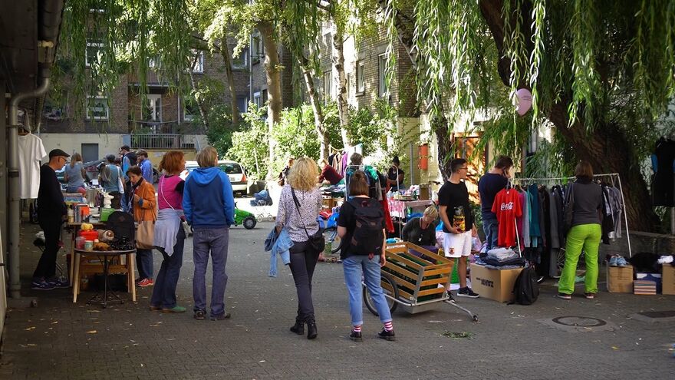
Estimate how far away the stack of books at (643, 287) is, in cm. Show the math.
Edges: (633, 287), (656, 287)
Real size ≈ 33.9 cm
Size in the image = 656 - 633 = 23 px
Focal length ≈ 790 px
Depth = focal length × real size / size in the image = 790 × 33.9 / 23 = 1164.4 cm
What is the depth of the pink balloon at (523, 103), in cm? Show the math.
Edges: (521, 88), (523, 115)
Real size ≈ 35.4 cm
Size in the image = √((523 - 521)² + (115 - 88)²) = 27 px
Depth = focal length × real size / size in the image = 790 × 35.4 / 27 = 1035.8 cm
